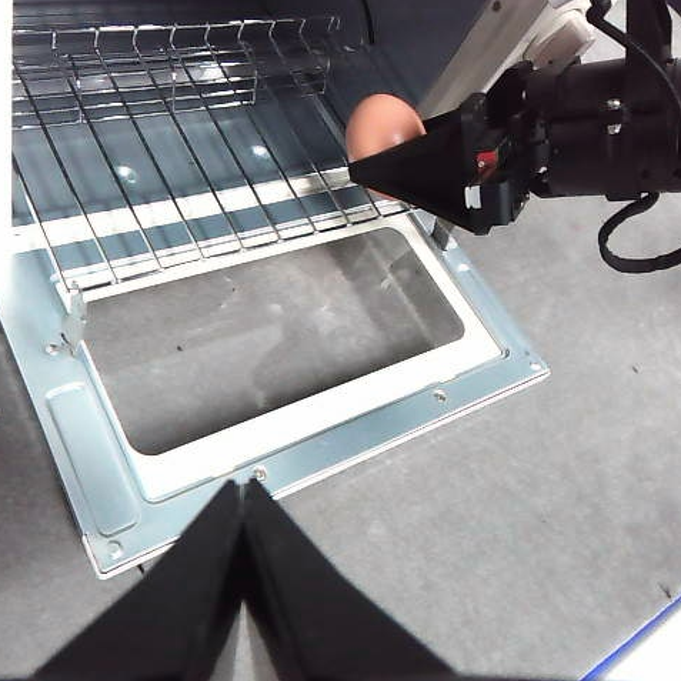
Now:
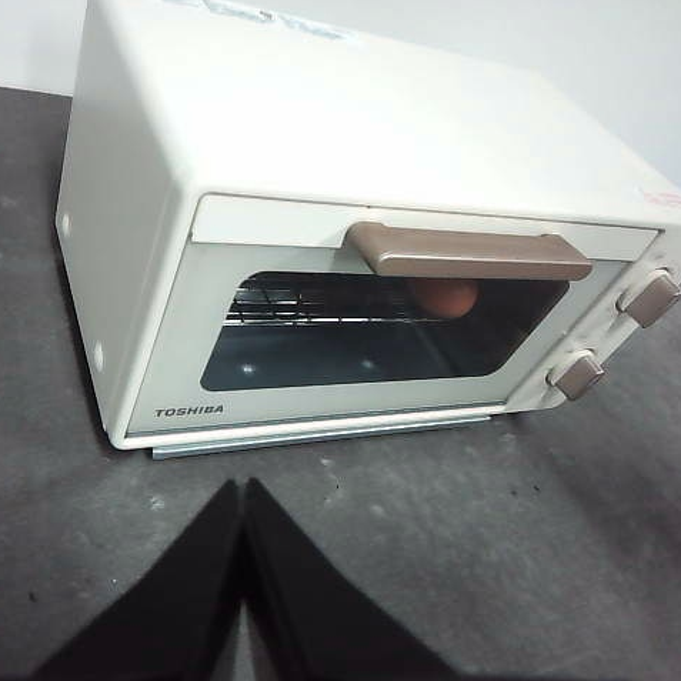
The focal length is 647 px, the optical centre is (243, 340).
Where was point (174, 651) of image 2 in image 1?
on the gripper
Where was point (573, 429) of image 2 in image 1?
hidden
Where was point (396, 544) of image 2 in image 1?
[291, 342]
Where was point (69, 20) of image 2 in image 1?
out of view
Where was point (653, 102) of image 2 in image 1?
out of view
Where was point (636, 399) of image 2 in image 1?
hidden
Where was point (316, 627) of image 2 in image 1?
on the gripper
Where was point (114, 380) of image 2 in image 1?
out of view
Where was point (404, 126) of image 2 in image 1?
out of view
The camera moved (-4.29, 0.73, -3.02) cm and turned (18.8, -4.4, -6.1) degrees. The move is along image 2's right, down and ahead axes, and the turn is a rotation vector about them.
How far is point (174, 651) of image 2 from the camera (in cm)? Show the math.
Match in image 1: it moves with the camera, so can't triangulate
Depth by eye ≈ 7.1 cm
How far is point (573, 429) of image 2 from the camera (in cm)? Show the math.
Match in image 1: hidden, so can't triangulate
Depth by eye ≈ 55.7 cm
